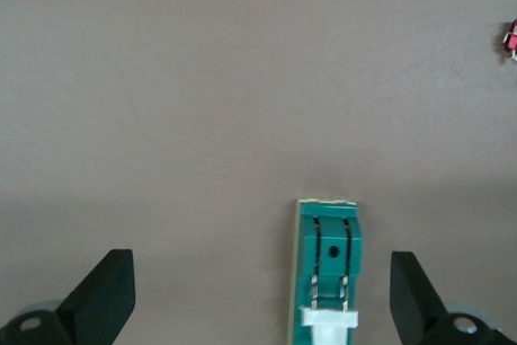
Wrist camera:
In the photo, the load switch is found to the right of the gripper.
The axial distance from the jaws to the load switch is 0.138 m.
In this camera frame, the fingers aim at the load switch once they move down.
